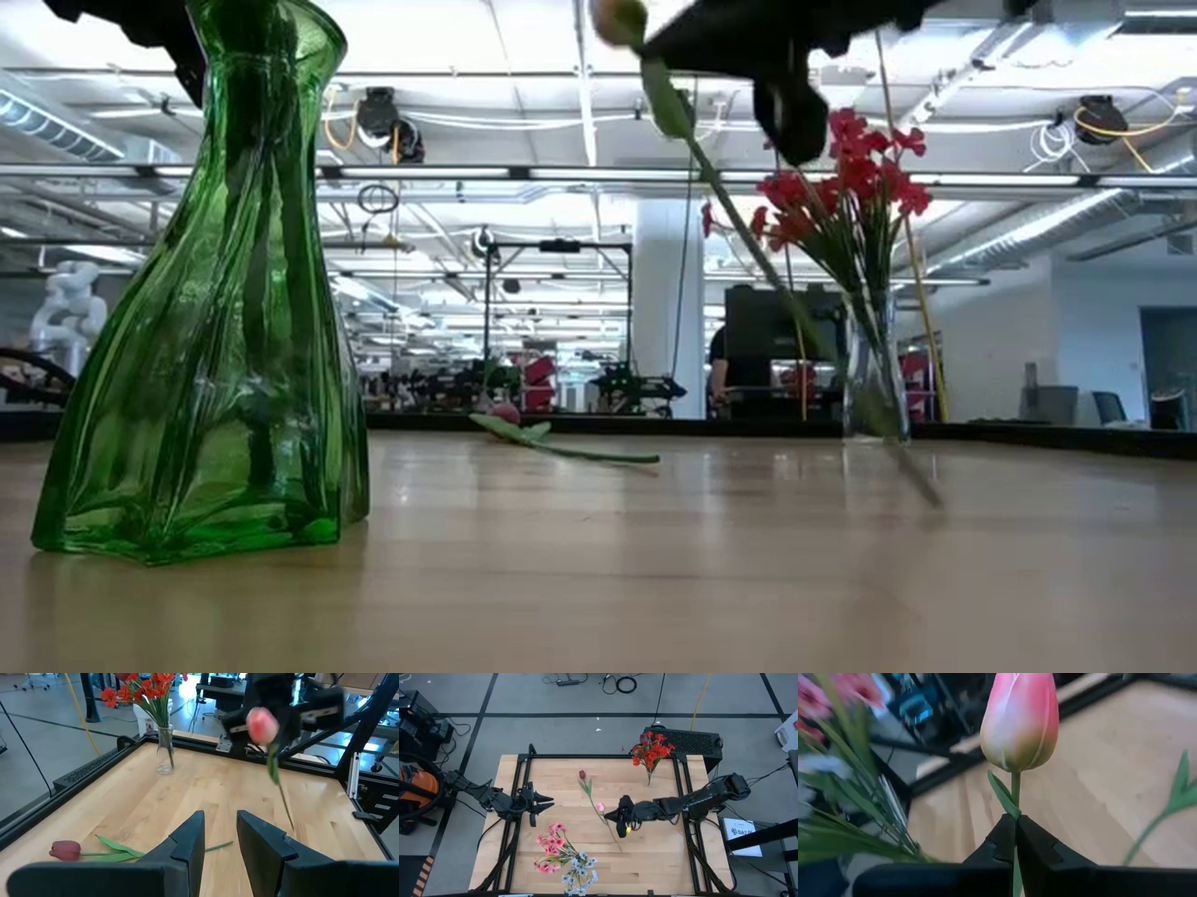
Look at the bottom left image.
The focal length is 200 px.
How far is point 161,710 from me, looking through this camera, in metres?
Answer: 0.509
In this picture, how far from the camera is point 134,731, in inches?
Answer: 129.7
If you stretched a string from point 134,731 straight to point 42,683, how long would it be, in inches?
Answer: 143.0
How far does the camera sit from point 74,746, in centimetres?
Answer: 270.5
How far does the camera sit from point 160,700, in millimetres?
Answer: 482
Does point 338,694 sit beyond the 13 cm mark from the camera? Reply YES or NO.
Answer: YES.
